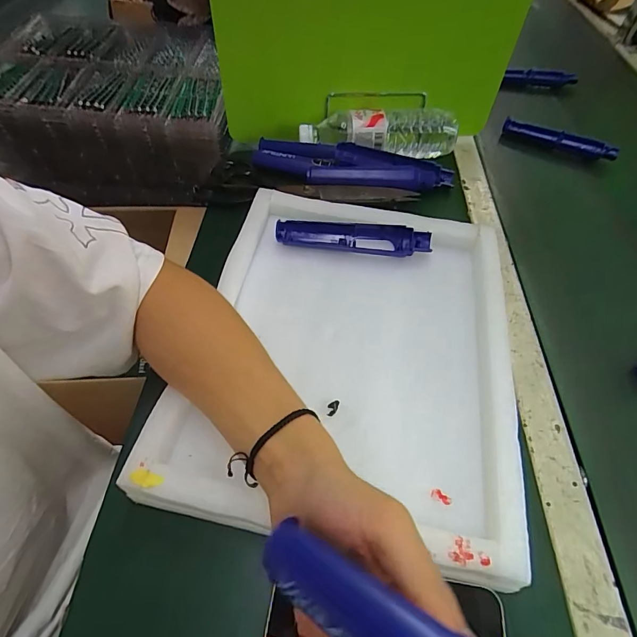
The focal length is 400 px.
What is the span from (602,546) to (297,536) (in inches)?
10.67

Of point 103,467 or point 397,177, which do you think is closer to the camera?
point 103,467

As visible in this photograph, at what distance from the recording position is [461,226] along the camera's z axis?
46.2 cm

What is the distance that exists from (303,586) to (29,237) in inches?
10.13

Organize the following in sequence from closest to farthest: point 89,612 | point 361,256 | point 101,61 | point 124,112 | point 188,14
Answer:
point 89,612 < point 361,256 < point 124,112 < point 101,61 < point 188,14

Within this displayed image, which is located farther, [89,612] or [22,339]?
[22,339]

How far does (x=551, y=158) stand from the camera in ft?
2.138

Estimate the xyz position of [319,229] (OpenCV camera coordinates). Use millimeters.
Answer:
(2, -103, 465)

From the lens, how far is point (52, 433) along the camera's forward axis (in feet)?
1.222

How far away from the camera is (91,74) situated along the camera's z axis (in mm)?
947

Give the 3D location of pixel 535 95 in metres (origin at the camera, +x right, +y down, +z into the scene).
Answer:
(0.417, -0.428, 0.776)

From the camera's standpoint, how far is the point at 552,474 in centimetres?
34.4

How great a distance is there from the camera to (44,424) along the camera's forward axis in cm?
36.0

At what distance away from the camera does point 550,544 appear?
1.034 feet

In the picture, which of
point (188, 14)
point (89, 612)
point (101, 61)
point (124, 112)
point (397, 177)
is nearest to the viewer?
point (89, 612)

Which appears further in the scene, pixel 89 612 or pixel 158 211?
pixel 158 211

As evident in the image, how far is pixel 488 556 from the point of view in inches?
10.40

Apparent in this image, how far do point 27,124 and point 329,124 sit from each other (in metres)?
0.716

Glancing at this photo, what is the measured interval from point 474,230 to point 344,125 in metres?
0.246

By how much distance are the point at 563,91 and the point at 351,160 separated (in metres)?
0.541

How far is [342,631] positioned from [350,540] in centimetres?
3.5

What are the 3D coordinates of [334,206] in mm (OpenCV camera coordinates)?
(19, -133, 480)

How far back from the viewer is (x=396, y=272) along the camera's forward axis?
448 mm
